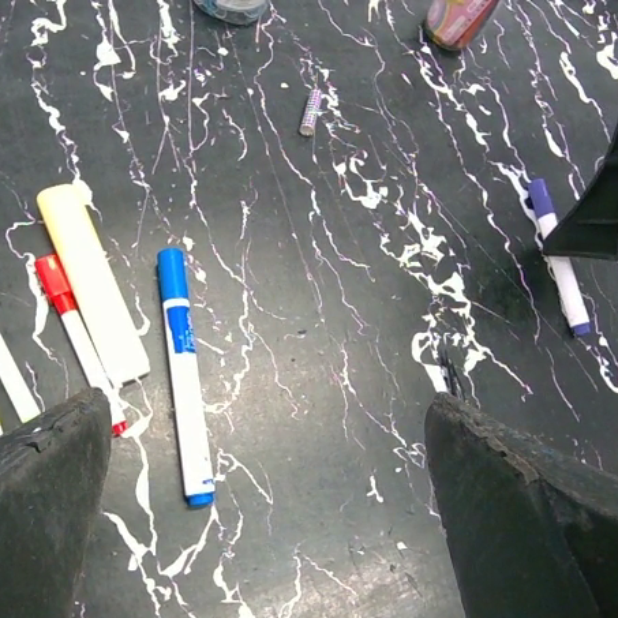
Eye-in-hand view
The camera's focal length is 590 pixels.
Query: Give me the fingertip distance to the blue-capped marker at (172, 258). Report lengths in millimeters. Digits only.
Result: 205
Query: how far ahead of the gripper tips is the red-capped marker at (55, 285) along its axis
Report lengths in millimeters. Digits only.
Result: 141
Query: Side of the red-capped marker at (55, 285) with respect to the end effector: left or right?
Result: left
